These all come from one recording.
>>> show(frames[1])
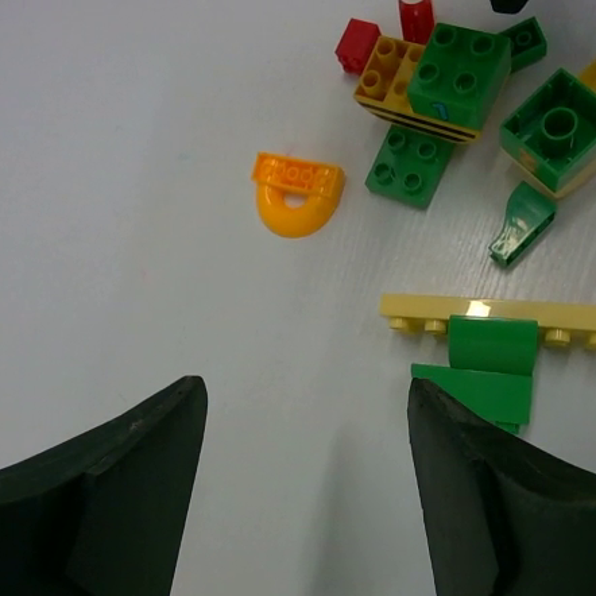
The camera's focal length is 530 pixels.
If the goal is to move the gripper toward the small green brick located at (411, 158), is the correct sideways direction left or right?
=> right
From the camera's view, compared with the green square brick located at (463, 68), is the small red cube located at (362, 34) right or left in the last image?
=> left
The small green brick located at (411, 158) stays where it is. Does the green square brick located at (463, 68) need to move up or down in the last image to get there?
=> down
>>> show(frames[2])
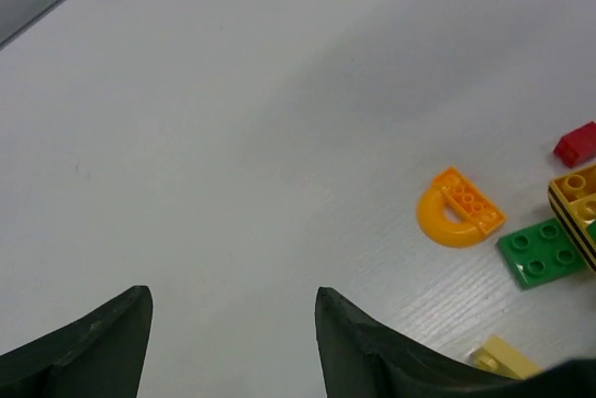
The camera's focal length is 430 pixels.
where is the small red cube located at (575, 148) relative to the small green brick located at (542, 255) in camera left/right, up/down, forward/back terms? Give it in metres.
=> right by 0.026 m, up by 0.063 m, forward by 0.008 m
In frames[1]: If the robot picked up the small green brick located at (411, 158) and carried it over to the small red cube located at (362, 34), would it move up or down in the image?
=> up
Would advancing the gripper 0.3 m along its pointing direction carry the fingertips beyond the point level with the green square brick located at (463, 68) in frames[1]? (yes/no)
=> yes
